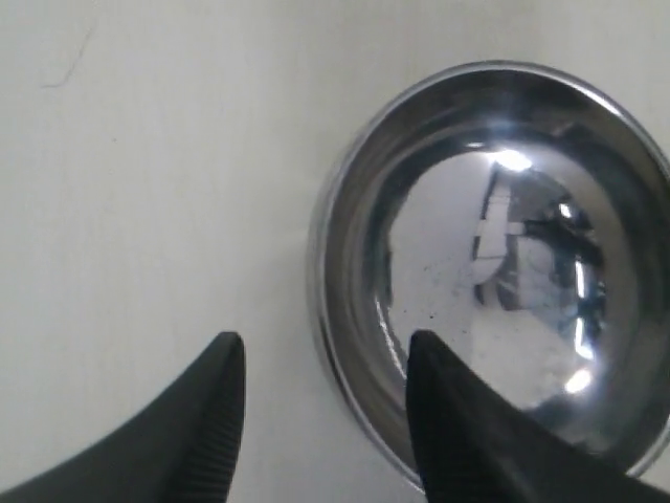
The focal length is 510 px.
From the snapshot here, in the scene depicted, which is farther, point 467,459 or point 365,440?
point 365,440

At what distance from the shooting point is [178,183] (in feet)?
0.635

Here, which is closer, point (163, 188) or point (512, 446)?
point (512, 446)

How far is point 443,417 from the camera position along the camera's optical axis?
9.2 centimetres

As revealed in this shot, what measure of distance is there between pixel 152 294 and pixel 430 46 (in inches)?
6.19

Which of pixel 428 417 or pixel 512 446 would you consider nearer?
pixel 512 446

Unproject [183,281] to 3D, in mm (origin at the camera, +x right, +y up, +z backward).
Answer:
(-55, -19, -190)

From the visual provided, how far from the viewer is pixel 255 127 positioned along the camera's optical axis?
20.4 cm

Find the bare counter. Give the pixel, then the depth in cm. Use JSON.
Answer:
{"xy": [148, 169], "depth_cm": 19.1}

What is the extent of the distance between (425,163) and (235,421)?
0.464 feet

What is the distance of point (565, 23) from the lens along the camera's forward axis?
0.827 feet

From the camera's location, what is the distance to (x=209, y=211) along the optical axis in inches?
7.70

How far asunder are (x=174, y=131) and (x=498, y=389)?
0.542 ft

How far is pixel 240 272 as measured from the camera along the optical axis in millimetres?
196

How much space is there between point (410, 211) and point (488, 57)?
85 millimetres

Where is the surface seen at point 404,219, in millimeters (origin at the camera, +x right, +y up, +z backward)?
(29, 5, -212)

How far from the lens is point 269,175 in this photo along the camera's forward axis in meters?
0.204

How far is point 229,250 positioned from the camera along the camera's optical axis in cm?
19.6
